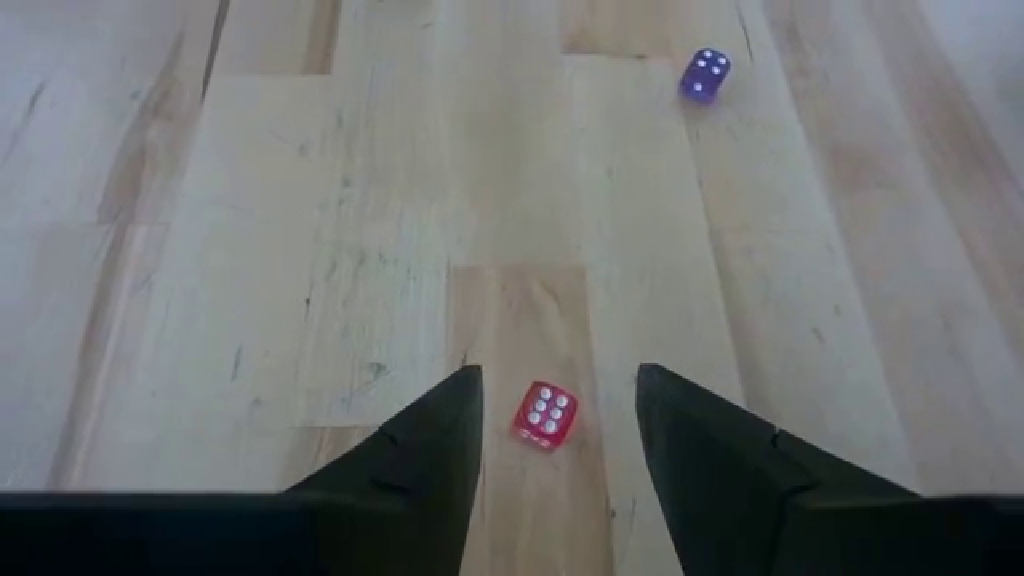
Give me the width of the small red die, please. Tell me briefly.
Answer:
Just about 0.014 meters.
